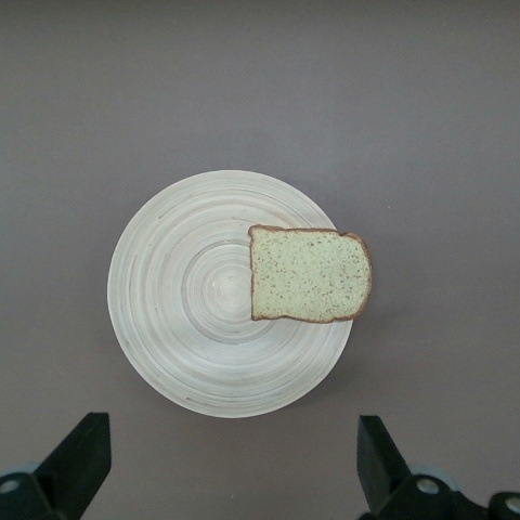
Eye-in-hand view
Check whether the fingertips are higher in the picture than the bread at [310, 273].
No.
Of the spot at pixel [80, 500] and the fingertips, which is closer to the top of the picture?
The fingertips are closer to the top edge than the spot at pixel [80, 500].
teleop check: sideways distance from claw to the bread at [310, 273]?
Maybe 2.6 in right.
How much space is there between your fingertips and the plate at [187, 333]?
roughly 14.9 in
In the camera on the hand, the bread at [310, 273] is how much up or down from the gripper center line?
0.9 in up relative to the gripper axis.
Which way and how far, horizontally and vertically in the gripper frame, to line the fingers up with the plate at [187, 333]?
Go 3.3 in left and 2.2 in down.
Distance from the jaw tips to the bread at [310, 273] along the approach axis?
The bread at [310, 273]: 12.7 in.
